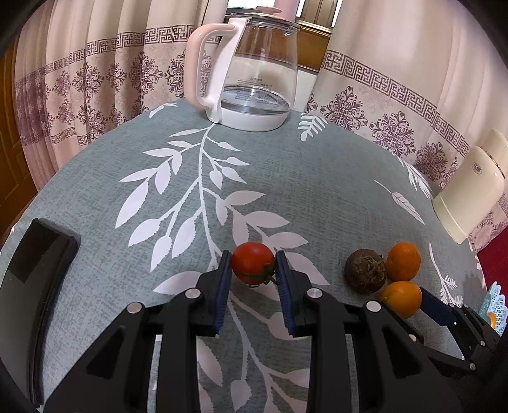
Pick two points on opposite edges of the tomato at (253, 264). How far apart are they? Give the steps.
True size: about 2.8 cm
Edges: (253, 241), (253, 287)
Size in the image = 287 - 241 = 46 px
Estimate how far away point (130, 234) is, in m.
0.129
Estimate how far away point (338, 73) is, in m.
0.316
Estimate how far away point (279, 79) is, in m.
0.255
